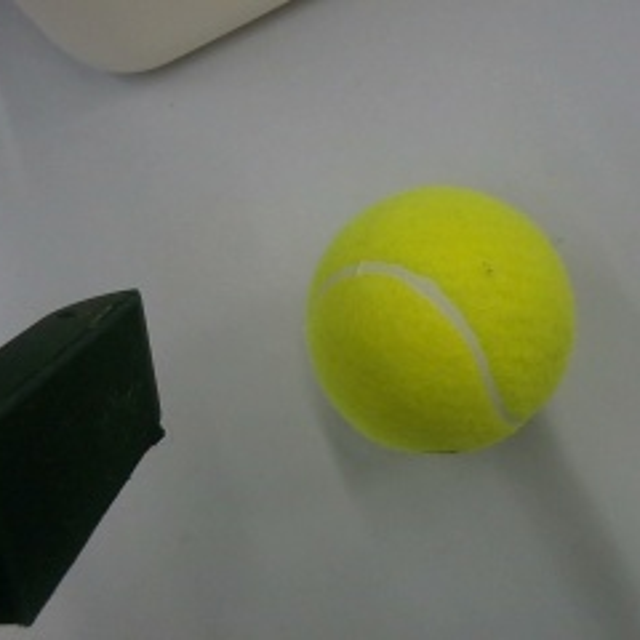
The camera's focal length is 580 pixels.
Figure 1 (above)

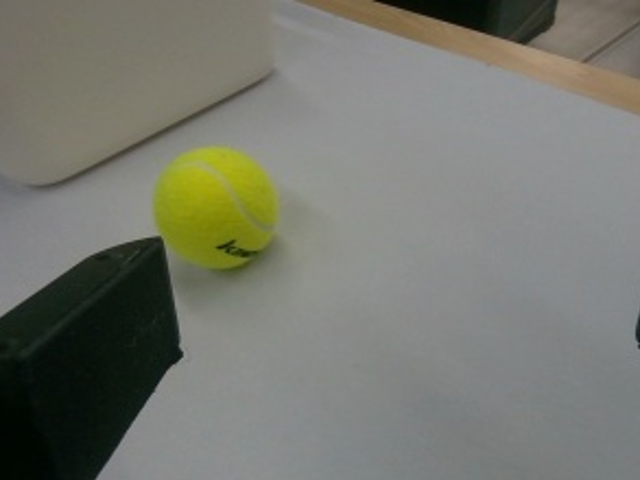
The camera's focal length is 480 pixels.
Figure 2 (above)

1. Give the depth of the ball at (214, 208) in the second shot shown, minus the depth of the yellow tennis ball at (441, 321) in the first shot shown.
12 cm
